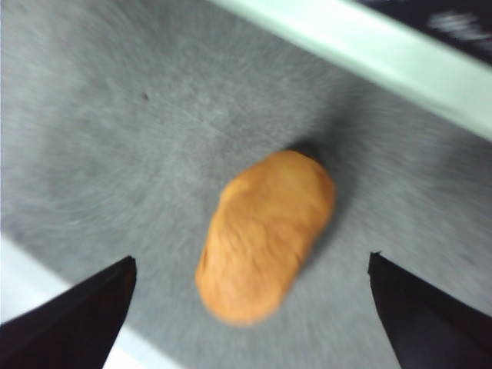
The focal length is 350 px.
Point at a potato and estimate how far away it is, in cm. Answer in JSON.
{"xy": [265, 234], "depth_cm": 15.5}
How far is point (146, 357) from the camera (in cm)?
23.4
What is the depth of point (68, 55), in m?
0.227
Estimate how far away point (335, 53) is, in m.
0.144
